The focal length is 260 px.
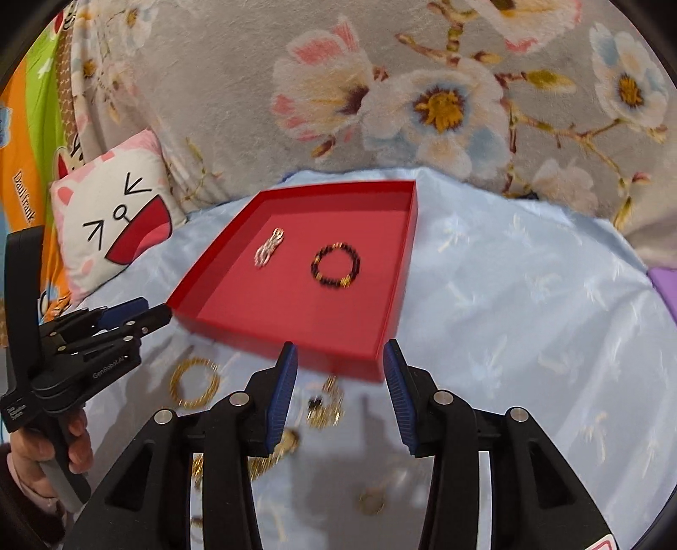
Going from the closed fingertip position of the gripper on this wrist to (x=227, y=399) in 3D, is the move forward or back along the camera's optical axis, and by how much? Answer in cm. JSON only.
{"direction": "back", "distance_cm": 5.4}

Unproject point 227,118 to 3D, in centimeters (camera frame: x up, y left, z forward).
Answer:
(30.3, 20.6, 37.4)

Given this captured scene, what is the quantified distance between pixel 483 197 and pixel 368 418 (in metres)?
0.309

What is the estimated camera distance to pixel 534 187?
11.87 inches

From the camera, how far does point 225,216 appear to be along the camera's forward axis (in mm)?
474

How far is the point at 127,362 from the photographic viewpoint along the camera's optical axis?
0.116m

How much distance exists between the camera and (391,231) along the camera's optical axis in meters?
0.320

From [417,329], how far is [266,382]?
0.561 ft

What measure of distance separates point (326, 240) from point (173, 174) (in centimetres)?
52.0

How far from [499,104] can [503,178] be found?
0.404ft

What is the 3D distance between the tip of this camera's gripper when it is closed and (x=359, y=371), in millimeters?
64

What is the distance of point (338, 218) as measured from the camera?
364mm

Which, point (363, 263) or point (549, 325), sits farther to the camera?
point (363, 263)

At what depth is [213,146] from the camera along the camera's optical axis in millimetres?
428

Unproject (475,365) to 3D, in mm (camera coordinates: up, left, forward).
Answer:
(-67, -112, 189)

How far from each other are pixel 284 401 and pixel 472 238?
0.912ft

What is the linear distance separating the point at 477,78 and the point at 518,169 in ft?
0.496

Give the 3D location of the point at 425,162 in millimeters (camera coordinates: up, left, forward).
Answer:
(183, -127, 348)

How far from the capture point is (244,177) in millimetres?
478

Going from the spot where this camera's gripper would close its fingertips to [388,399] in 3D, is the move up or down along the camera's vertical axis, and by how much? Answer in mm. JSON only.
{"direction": "down", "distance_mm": 52}

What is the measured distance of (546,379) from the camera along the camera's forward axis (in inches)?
6.30

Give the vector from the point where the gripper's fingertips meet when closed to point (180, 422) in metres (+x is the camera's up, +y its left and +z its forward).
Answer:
(-0.008, 0.053, -0.064)

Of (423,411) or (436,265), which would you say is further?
(436,265)

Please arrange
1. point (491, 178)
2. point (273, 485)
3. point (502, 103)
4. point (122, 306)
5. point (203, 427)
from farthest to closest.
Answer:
point (491, 178) > point (502, 103) > point (122, 306) > point (273, 485) > point (203, 427)

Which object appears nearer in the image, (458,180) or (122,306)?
(122,306)

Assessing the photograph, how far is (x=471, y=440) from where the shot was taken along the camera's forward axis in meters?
0.056

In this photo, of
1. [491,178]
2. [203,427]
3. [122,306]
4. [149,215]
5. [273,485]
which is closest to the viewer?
[203,427]
